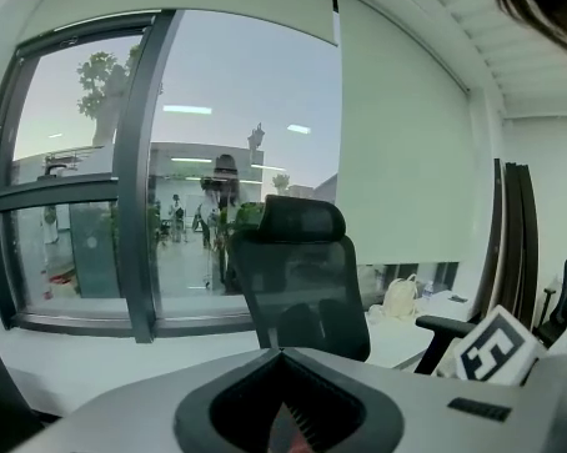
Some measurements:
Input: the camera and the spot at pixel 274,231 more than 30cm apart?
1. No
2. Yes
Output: 2
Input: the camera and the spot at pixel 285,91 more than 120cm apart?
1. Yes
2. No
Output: 2
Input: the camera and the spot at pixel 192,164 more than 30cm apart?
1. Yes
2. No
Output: 1
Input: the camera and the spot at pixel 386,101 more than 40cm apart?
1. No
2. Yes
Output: 2
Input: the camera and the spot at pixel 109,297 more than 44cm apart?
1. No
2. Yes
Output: 2
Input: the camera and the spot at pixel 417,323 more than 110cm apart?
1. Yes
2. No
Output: 2
